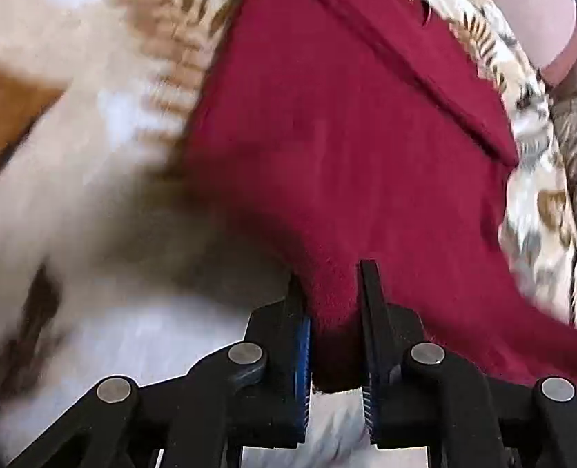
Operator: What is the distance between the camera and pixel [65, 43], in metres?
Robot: 0.170 m.
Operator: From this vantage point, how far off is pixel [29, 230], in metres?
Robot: 0.149 m.
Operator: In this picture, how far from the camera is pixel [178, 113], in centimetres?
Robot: 20.9 cm.
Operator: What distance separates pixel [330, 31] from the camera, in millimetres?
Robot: 292 mm.
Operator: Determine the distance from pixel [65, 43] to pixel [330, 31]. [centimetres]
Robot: 19.6 cm.
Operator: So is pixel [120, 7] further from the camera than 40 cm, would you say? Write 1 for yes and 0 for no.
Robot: 0
